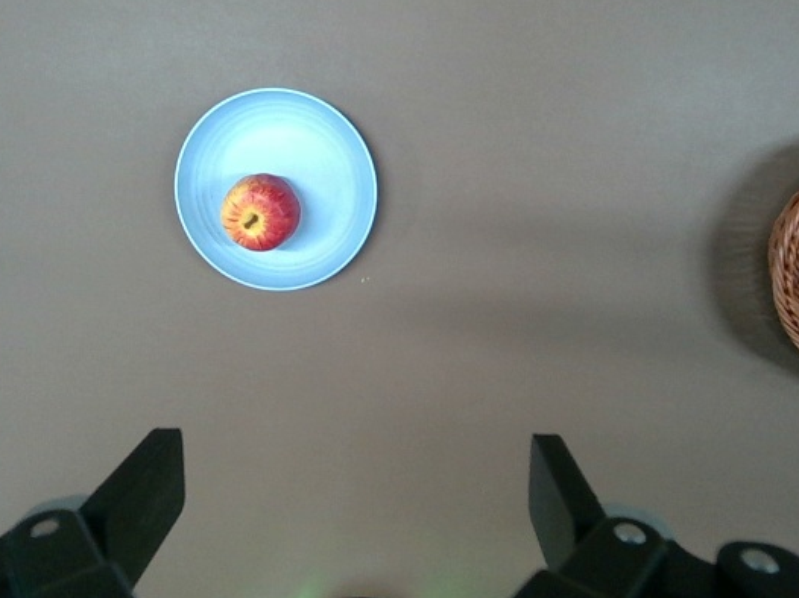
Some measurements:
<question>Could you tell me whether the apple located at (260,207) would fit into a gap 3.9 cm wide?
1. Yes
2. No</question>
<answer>2.</answer>
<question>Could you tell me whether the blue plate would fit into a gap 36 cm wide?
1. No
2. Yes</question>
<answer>2.</answer>
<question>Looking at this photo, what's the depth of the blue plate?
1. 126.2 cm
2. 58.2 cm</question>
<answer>2.</answer>
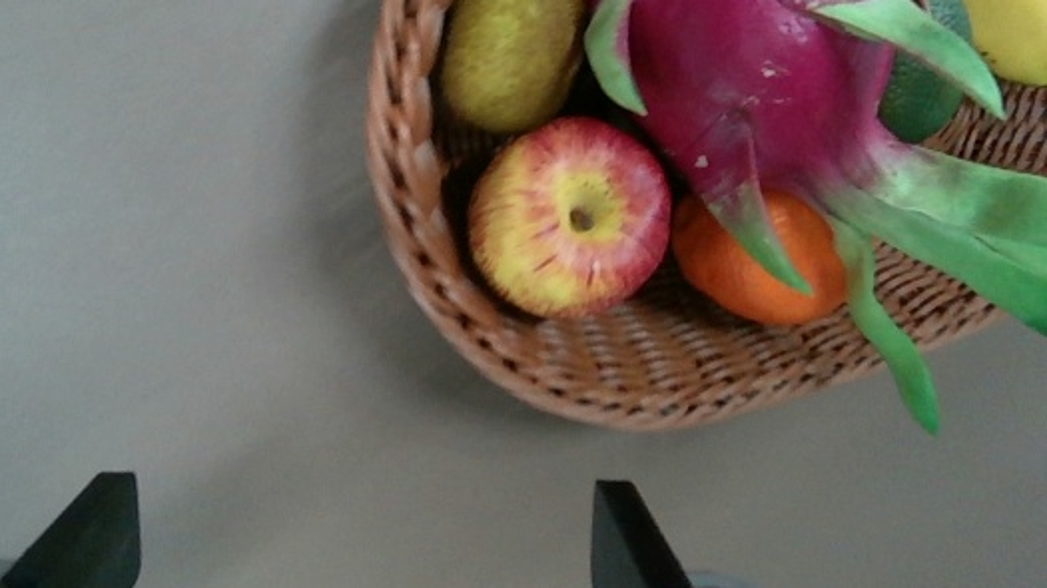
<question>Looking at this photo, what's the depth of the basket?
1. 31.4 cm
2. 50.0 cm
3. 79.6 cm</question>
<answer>1.</answer>
